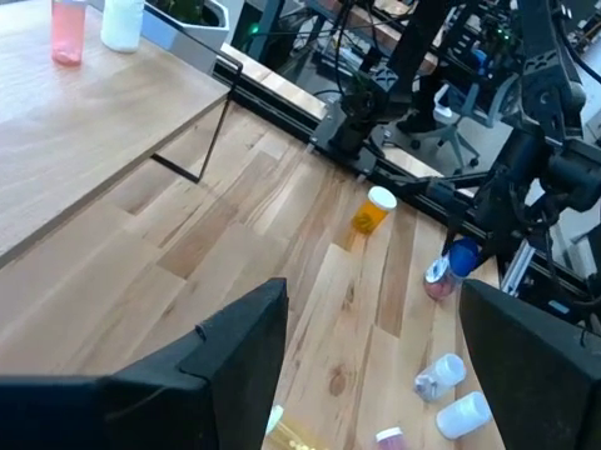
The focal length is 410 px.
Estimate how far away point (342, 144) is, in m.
0.73
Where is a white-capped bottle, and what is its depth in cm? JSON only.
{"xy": [122, 25], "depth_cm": 39.5}
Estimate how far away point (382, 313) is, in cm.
54.9
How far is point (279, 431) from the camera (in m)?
0.39
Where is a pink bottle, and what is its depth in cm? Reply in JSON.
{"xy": [65, 25], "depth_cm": 33.8}
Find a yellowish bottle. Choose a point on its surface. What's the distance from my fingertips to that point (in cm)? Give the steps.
Where the fingertips would meet: at (383, 299), depth: about 11.0 cm
Yellowish bottle: at (381, 204), depth: about 60.9 cm
Forward = object depth - fingertip depth = 60.9 - 11.0 = 49.9 cm
Right of the fingertips: about 4.3 cm
Down from the fingertips: about -5.5 cm
Distance = sqrt(forward^2 + right^2 + down^2) = sqrt(49.9^2 + 4.3^2 + (-5.5)^2) = 50.4 cm
